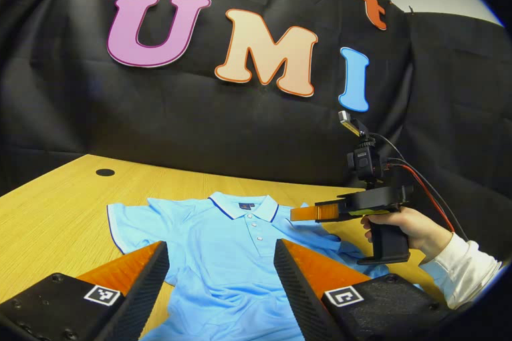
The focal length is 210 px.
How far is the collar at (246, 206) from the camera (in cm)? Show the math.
Physical size ≈ 14.3 cm
Edge pixels: (215, 204), (278, 209)
Size in the image = √((278 − 215)² + (209 − 204)²) = 63 px
Depth = focal length × physical size ÷ size in the image = 210 × 14.3 ÷ 63 = 47.7 cm
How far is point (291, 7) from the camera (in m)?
0.56
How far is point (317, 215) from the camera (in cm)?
30.6
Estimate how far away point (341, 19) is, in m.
0.58
